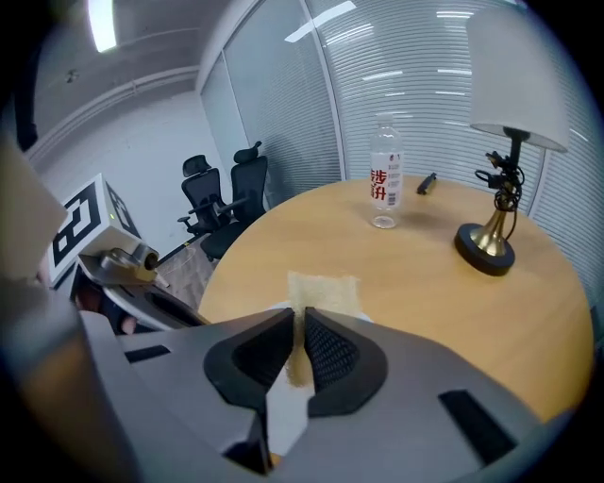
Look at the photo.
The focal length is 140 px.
The front-to-back separation from the spot at pixel column 306, row 201 back to the spot at pixel column 289, row 157 is 601 mm.
The front-to-back separation from the spot at pixel column 401, row 167 back to the spot at pixel column 365, row 212 is 156 mm.
The front-to-back separation from the spot at pixel column 346, row 258 back to the spot at pixel column 301, row 209 is 229 mm.
The depth at the spot at pixel column 414, row 218 is 298 mm.
distance from the spot at pixel column 401, row 167 to the spot at pixel column 414, row 218 is roughly 151 mm
The direct distance between the spot at pixel column 306, row 201 and the spot at pixel column 289, row 157 works out to 842 mm.
The segment joining the spot at pixel column 301, row 209 and the spot at pixel column 365, row 212 has a length of 211 mm.
